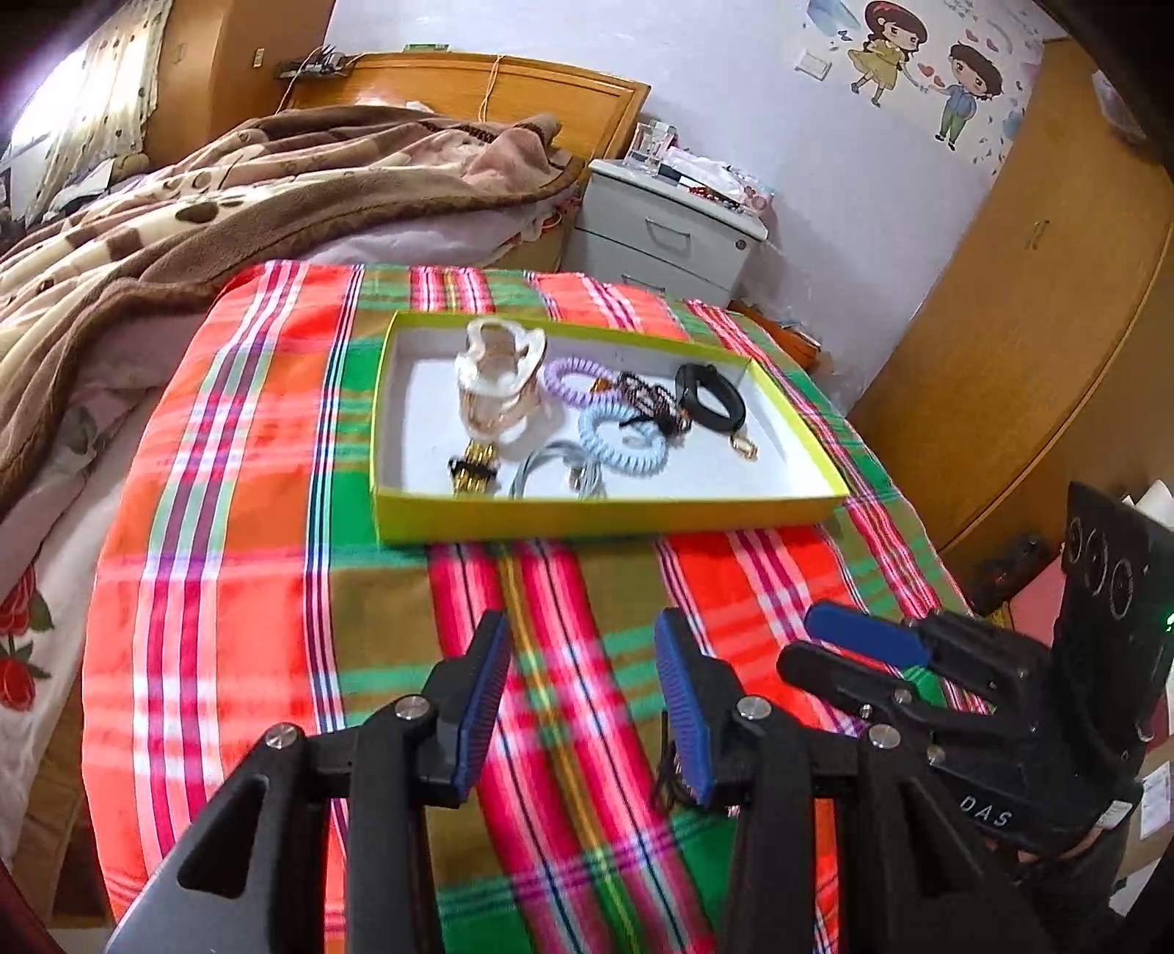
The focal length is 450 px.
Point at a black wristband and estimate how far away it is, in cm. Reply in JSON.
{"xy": [690, 376], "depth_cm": 31.5}
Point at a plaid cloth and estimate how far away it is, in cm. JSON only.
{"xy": [250, 601], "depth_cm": 14.1}
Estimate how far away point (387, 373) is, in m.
0.23
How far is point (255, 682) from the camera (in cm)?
12.4
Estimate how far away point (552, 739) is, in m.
0.15
